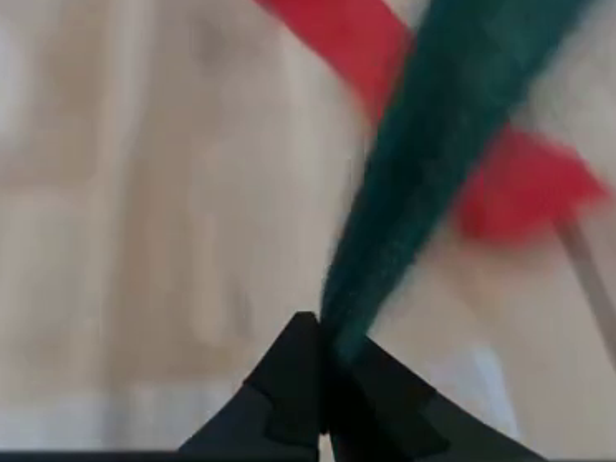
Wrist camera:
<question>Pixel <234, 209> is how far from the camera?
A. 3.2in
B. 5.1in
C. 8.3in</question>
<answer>C</answer>
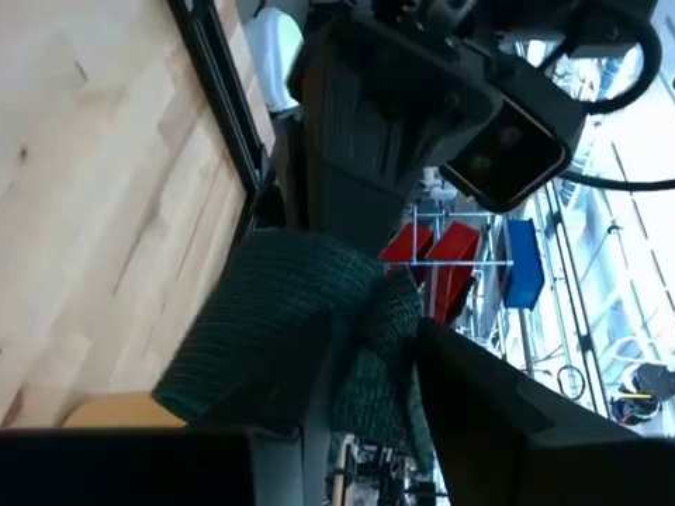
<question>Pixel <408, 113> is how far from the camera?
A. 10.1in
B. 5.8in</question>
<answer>B</answer>
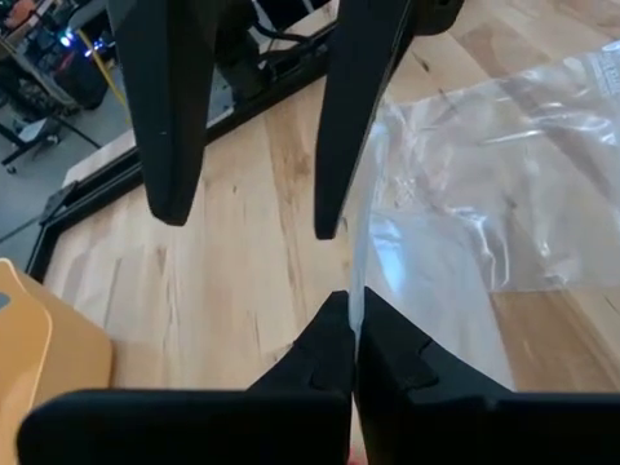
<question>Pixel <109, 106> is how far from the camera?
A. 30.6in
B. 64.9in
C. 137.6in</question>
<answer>C</answer>
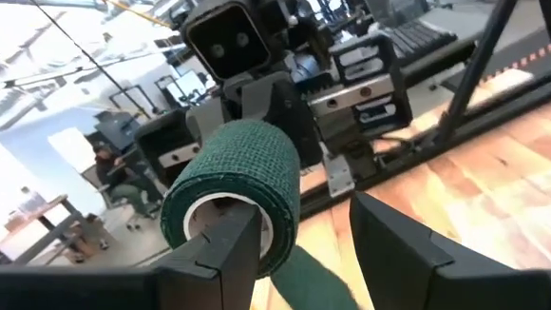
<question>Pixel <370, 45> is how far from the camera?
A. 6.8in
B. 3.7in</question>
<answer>A</answer>
